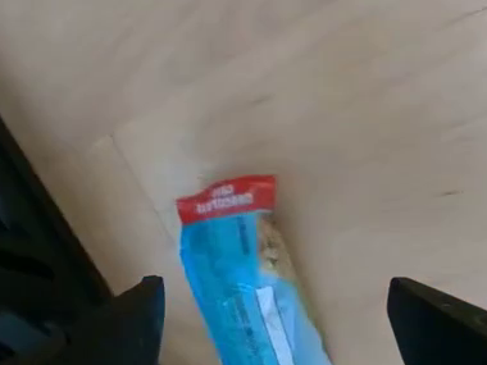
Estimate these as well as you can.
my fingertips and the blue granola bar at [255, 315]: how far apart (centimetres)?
about 2.3 centimetres

